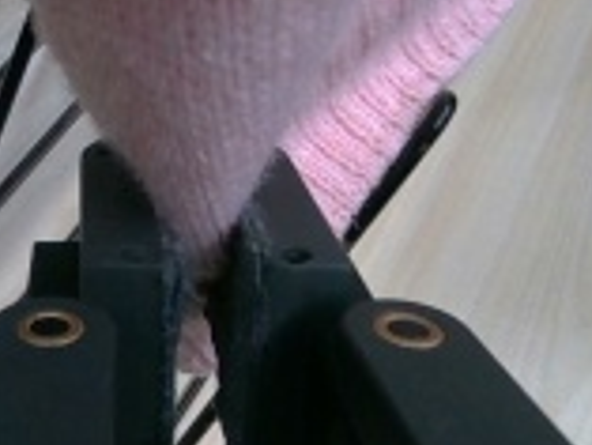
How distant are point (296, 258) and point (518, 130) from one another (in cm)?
29.6

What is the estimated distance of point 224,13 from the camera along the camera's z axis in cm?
7.1

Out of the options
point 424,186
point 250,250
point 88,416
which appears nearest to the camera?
point 88,416

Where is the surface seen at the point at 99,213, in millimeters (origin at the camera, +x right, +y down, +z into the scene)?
(-21, -1, 88)

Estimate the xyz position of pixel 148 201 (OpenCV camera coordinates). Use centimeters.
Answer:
(-1.7, -0.2, 9.2)

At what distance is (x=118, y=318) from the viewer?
81 millimetres

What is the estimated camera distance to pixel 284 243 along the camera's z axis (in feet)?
0.282

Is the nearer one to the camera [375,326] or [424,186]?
[375,326]

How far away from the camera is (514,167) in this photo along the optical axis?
1.171ft

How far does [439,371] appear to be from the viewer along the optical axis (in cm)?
7.3

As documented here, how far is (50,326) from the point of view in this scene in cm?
7.3

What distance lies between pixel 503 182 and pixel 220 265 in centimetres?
27.2

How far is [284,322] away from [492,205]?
27.4 centimetres

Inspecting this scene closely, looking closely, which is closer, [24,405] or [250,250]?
[24,405]

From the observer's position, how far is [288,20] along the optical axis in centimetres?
7.3

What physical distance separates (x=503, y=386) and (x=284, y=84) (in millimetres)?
32

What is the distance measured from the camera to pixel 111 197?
0.091 meters

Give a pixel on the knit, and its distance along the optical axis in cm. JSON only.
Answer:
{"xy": [209, 73], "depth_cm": 7.6}
